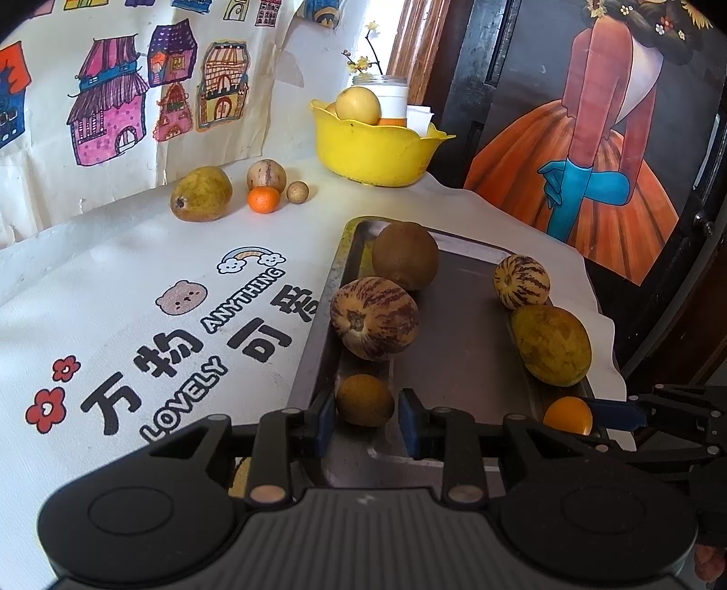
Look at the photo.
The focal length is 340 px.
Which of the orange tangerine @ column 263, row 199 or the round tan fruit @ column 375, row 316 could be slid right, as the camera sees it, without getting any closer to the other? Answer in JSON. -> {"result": "the round tan fruit"}
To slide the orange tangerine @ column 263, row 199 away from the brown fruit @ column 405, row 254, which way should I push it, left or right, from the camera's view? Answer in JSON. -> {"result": "left"}
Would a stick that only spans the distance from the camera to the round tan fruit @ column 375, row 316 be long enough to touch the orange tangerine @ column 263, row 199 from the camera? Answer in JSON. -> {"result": "no"}
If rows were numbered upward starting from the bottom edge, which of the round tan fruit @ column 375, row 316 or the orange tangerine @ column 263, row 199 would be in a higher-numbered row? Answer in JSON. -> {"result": "the orange tangerine"}
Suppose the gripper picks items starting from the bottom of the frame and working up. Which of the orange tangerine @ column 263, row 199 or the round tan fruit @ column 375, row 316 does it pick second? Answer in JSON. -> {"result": "the orange tangerine"}
